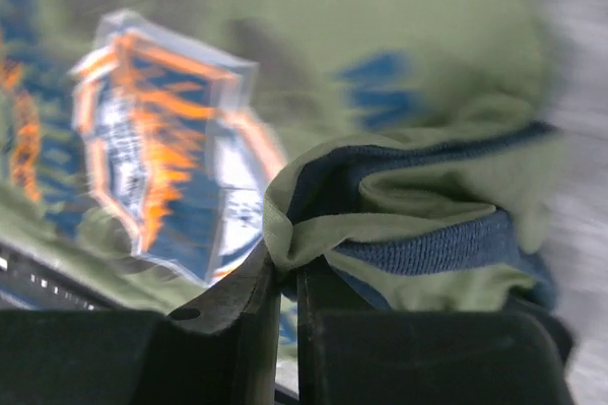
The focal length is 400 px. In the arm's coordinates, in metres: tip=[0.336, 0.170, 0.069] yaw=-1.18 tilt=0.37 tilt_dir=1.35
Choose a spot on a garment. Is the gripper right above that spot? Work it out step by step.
Garment: at (383, 42)
Spot straight below the gripper: (326, 166)
Error right in the picture ≈ 0.019 m
Error up in the picture ≈ 0.058 m
Picture right, in the arm's axes = (cos(yaw), sin(yaw)) = (cos(-1.18), sin(-1.18)) = (0.381, -0.925)
Picture up, in the arm's axes = (-sin(yaw), cos(yaw)) = (0.925, 0.381)
Move = error right · picture right + error up · picture up = 0.019 · (0.381, -0.925) + 0.058 · (0.925, 0.381) = (0.061, 0.005) m
New position = tip + move = (0.336, 0.170) + (0.061, 0.005) = (0.397, 0.175) m
Distance to move = √(0.061² + 0.005²) = 0.061 m
Lined up (within 0.02 m)? 0.061 ≥ 0.02, so no
